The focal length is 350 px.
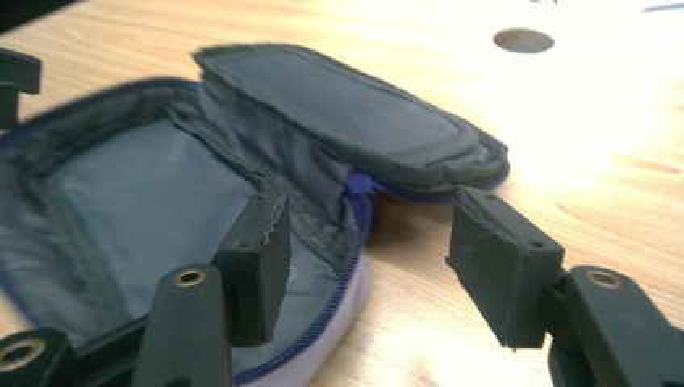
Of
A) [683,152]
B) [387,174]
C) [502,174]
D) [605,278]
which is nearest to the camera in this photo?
[605,278]

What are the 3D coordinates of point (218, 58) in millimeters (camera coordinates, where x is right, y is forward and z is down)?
(-89, 253, -97)

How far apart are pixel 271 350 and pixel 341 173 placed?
0.080m

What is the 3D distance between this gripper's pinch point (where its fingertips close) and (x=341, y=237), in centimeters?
6.2

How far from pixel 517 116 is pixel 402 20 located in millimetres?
176

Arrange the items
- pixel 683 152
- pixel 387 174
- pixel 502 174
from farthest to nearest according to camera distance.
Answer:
1. pixel 683 152
2. pixel 502 174
3. pixel 387 174

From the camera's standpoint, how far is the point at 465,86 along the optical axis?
264 millimetres

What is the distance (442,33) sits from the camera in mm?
324

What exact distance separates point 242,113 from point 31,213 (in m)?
0.127

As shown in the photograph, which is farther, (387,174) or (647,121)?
(647,121)

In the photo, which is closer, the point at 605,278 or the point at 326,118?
the point at 605,278

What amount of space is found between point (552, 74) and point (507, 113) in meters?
0.064

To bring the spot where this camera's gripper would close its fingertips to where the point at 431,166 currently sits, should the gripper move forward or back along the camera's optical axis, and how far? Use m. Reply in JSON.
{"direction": "forward", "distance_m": 0.037}

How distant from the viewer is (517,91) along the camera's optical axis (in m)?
0.254

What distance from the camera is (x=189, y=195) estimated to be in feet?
0.664

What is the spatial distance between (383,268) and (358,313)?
0.99 inches

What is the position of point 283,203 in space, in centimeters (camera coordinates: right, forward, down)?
(-1.5, 9.1, 0.3)

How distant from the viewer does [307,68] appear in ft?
0.855

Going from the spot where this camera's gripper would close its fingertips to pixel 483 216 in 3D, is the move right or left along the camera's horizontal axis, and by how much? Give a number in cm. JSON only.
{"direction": "right", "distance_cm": 2.6}

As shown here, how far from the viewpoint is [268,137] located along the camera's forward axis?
20.5 cm

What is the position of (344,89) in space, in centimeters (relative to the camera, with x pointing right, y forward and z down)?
(0.2, 23.0, -6.8)

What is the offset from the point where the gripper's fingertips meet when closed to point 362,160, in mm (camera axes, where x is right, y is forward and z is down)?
(0, 40, -21)

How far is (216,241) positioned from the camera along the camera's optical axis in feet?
0.588

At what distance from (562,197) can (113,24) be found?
0.486m

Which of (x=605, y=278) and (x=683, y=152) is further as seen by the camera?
(x=683, y=152)

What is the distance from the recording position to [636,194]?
0.185 metres

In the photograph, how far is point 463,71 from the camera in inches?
10.92
